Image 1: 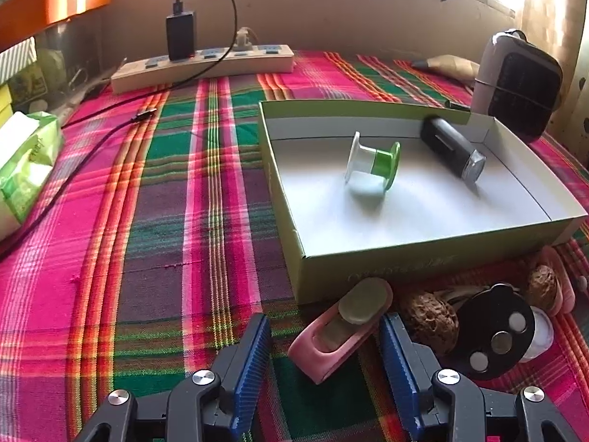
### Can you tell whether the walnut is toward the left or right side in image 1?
right

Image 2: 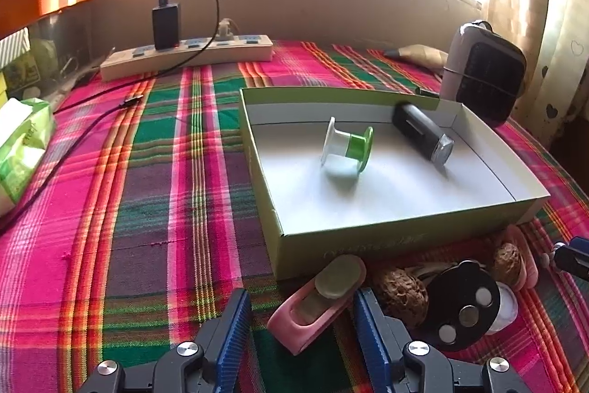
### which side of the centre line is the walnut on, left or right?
right

